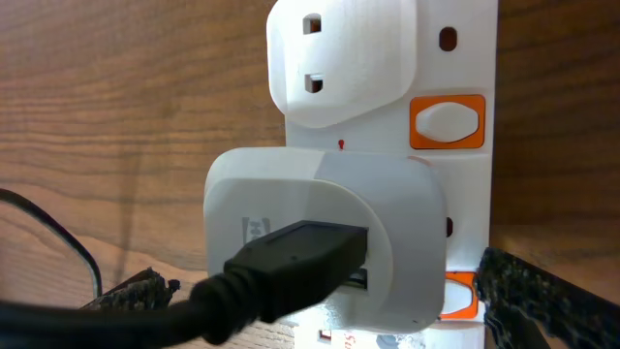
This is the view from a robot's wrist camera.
The spot at pixel <67, 296> is further than the spot at pixel <108, 110> by how much? -> 4.7 cm.
The spot at pixel <536, 243> is further than the spot at pixel <334, 166> by how much? -> 3.2 cm.
The spot at pixel <200, 229> is further than the spot at pixel <526, 250> by how much? -> 6.2 cm.
Please tell me the depth of the spot at pixel <468, 173> as seen from the camera. -> 9.1 cm.
How far does the spot at pixel <67, 296> sit from the spot at pixel <526, 250>? -> 29.3 cm.
